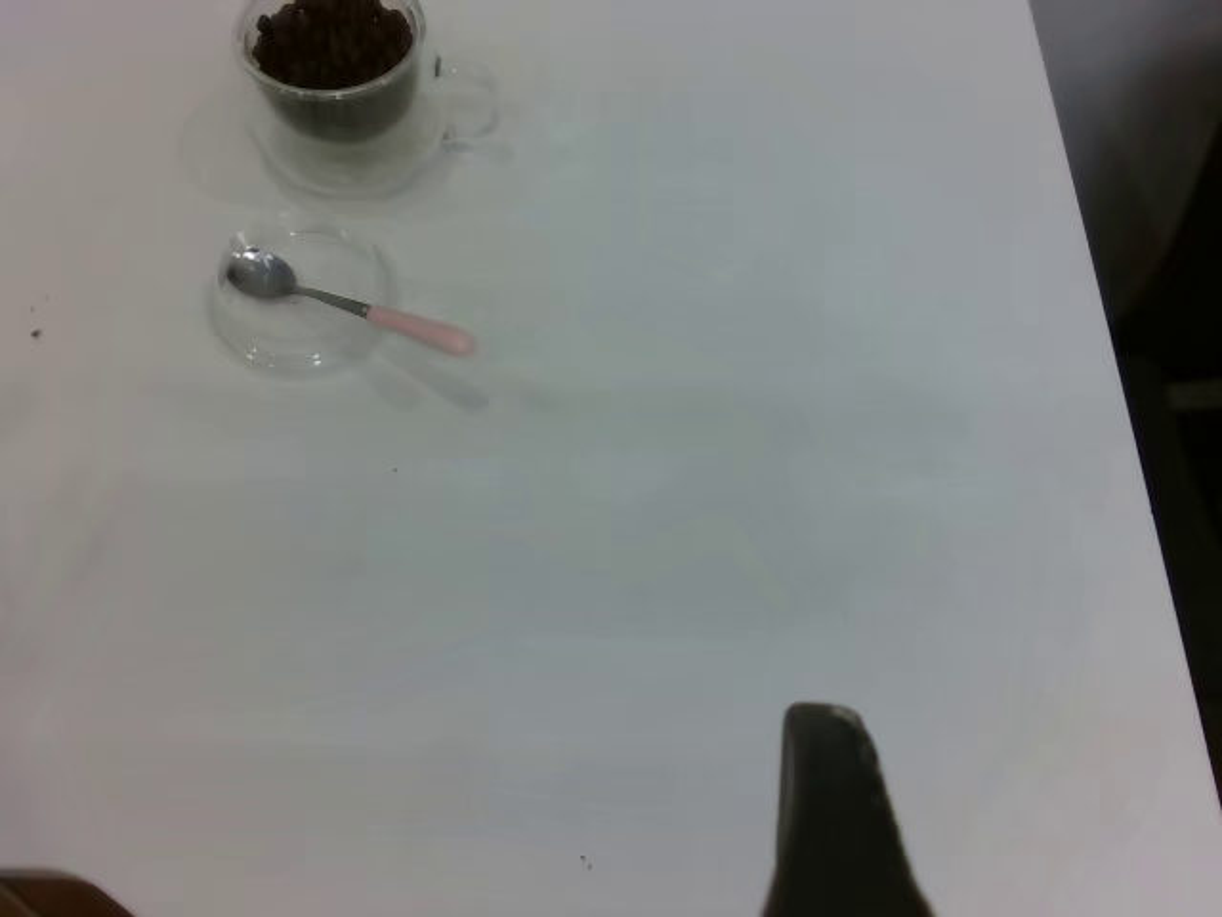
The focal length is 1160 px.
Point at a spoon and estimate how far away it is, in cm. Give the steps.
Pixel: (256, 272)
Edges: (229, 264), (474, 345)
Size in pixels = sqrt((474 - 229)^2 + (345 - 264)^2) = 258 px
Actual size ≈ 12.5 cm
Depth = focal length * actual size / size in pixels = 1160 * 12.5 / 258 = 56.2 cm
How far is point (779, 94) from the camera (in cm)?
63.3
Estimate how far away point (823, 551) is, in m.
0.505
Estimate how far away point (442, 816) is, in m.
0.447
